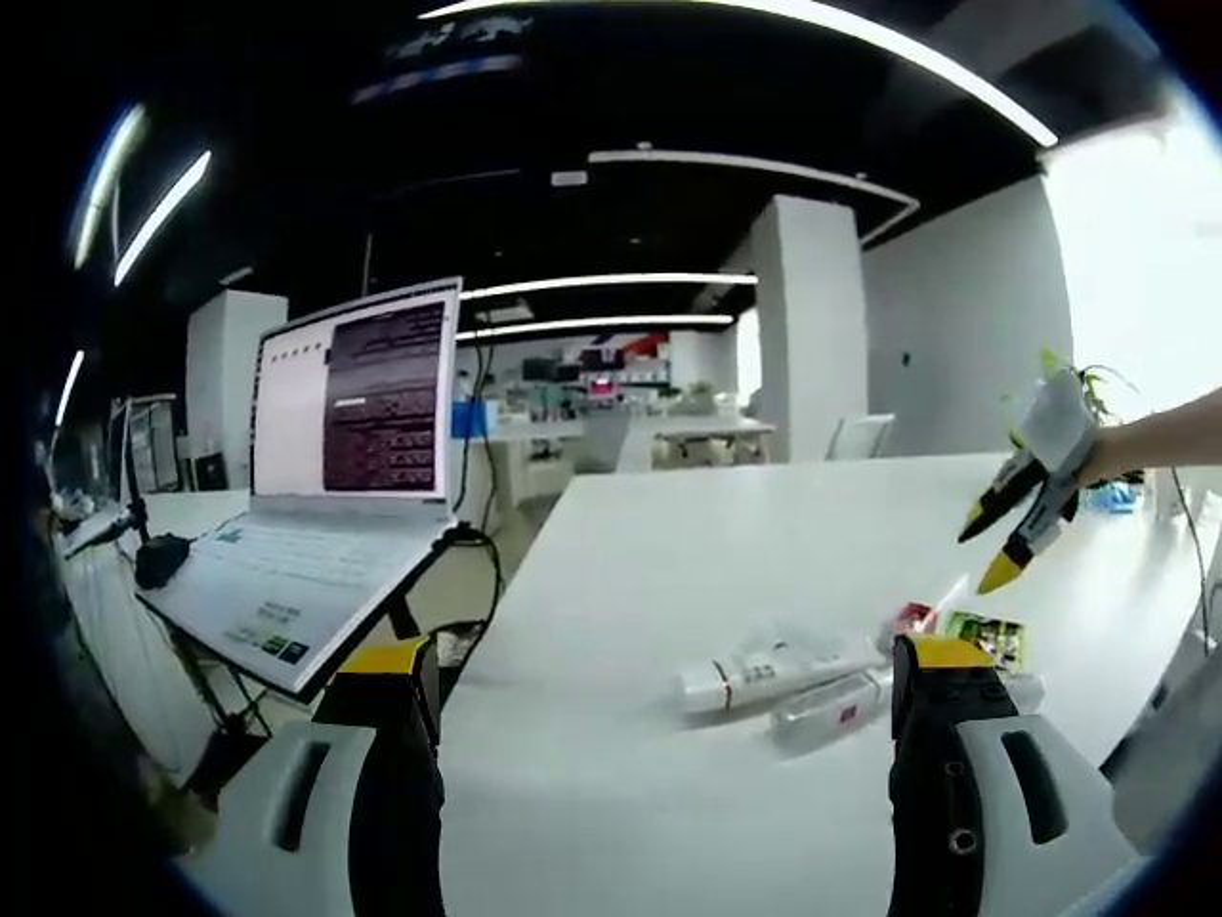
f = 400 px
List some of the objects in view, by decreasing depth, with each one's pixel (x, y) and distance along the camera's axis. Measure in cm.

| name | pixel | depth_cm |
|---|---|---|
| white chair | [863, 436] | 134.7 |
| red packet | [917, 616] | 29.5 |
| white plastic tube | [730, 681] | 26.9 |

